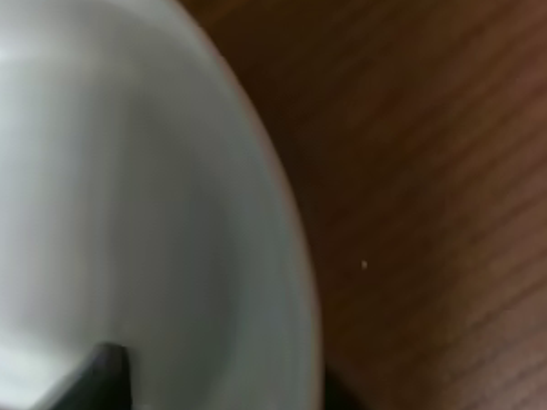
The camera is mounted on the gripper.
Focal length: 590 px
The z-distance from the camera to point 406,312 is 10.6 cm.
The z-distance from the camera to point 469,175 is 10.3 cm.
The z-distance from the camera to point 82,24 is 9.4 cm.
The z-distance from the camera to point 255,26 is 10.6 cm.
The z-distance from the camera to point 373,153 is 10.5 cm.
The z-distance from the camera to point 331,109 is 10.5 cm.
